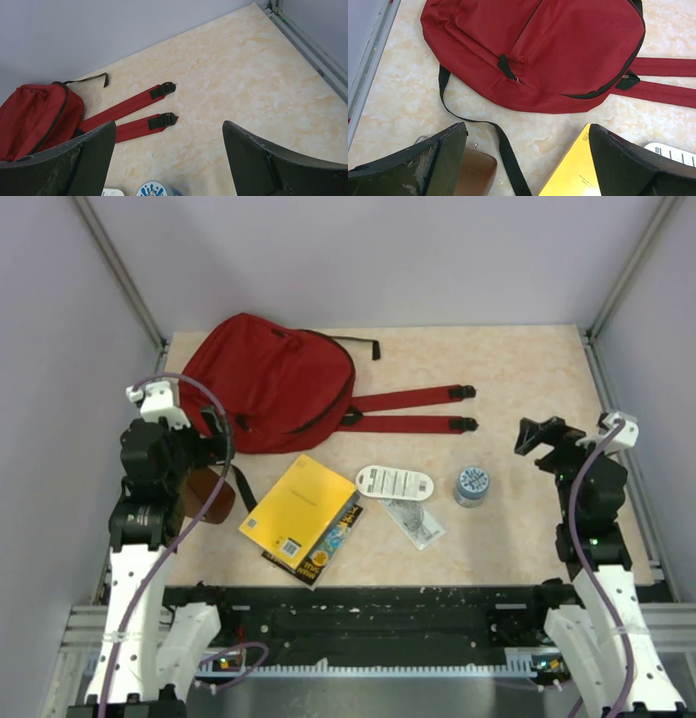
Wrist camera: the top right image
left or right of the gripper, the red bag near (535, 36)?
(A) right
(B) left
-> (A)
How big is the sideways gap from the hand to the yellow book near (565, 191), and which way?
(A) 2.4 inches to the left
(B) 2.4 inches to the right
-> (B)
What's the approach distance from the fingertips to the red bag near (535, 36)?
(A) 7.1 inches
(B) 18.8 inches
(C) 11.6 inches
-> (C)
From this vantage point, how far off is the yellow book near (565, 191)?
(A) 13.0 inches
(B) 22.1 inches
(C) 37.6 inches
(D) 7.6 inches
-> (A)
